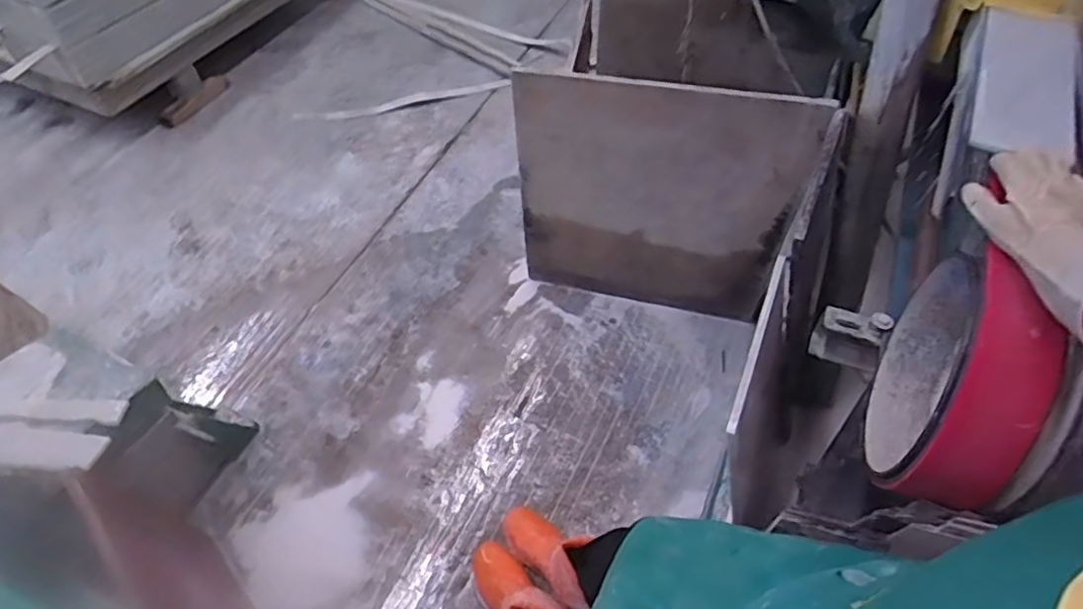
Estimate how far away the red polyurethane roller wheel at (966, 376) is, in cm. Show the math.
Edge pixels: (1004, 252), (883, 489)
Real size ≈ 29.7 cm
Size in pixels = √((1004 − 883)² + (489 − 252)²) = 266 px
Focal length ≈ 620 px
Depth = focal length × real size ÷ size in pixels = 620 × 29.7 ÷ 266 = 69.2 cm
